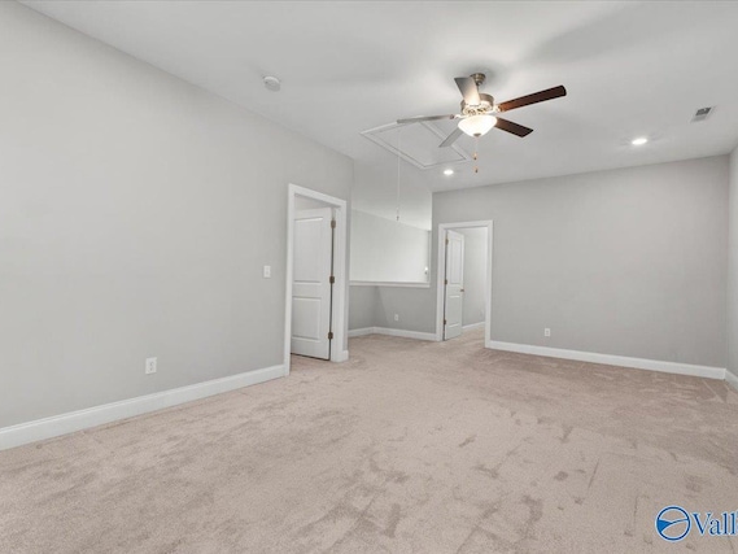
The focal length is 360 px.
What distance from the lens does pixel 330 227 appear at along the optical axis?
471 cm

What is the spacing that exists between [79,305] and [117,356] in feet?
1.47

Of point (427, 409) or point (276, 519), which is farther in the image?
point (427, 409)

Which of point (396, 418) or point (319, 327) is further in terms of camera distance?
point (319, 327)

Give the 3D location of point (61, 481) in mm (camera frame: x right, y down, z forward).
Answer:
(-1579, 1054, 1887)

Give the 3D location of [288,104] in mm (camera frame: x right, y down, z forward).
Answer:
(-757, -1634, 3435)

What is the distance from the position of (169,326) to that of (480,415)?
2.65 metres

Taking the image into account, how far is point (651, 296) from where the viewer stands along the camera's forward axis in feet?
15.5

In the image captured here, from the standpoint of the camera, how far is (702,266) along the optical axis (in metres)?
4.45

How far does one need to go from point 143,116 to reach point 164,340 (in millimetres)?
1770

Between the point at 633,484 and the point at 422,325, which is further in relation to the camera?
the point at 422,325

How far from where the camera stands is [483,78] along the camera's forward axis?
281 centimetres

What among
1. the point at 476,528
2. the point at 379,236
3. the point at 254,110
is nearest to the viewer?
the point at 476,528

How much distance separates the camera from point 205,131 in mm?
3225

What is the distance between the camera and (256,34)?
247 centimetres

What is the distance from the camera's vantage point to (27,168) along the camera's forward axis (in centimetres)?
230

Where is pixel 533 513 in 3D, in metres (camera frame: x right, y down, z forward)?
(0.77, 1.11, 1.68)

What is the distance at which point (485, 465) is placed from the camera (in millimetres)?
2123

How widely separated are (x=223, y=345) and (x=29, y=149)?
77.6 inches

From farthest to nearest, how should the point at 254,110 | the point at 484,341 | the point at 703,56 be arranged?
the point at 484,341 → the point at 254,110 → the point at 703,56

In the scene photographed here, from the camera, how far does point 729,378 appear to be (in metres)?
4.10

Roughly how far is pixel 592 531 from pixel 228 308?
3077mm

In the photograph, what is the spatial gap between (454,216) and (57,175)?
17.6 feet
